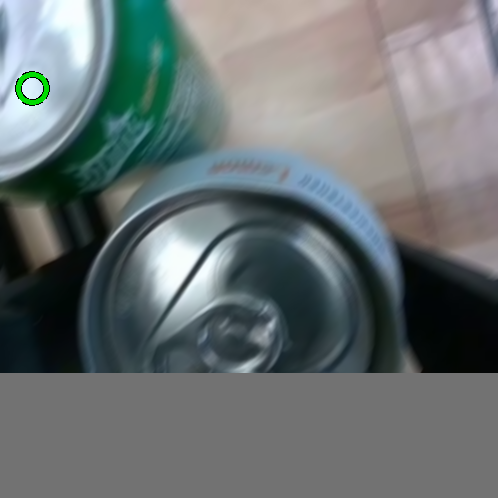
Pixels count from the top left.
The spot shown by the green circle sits 8 centimetres from the gripper's fingertips.
